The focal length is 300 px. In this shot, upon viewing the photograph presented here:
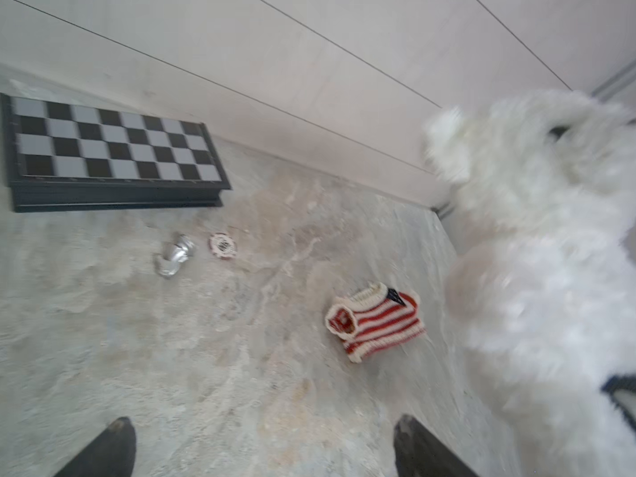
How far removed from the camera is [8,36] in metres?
0.335

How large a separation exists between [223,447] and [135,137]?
1.163ft

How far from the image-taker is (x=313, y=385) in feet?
1.205

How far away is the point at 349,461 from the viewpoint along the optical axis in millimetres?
345

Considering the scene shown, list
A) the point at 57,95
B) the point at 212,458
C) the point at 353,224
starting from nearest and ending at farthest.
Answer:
the point at 212,458 < the point at 57,95 < the point at 353,224

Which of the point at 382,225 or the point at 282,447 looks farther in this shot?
the point at 382,225

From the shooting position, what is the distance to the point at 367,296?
507 millimetres

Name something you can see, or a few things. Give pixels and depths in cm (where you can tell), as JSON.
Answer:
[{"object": "bear", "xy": [545, 277]}, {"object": "small red-and-white striped sweater", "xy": [375, 320], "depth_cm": 46.9}]

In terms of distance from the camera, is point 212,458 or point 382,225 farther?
point 382,225

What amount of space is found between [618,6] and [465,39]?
9.45 inches

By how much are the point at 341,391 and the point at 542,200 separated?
0.291m

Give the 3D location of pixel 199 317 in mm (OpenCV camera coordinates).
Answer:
(-138, 86, 321)

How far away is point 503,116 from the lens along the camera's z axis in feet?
0.759

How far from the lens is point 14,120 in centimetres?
27.0

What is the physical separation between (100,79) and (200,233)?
273mm

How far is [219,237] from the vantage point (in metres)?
0.395

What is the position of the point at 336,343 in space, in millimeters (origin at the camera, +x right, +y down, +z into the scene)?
(23, 141, 428)

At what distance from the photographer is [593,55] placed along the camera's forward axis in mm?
671
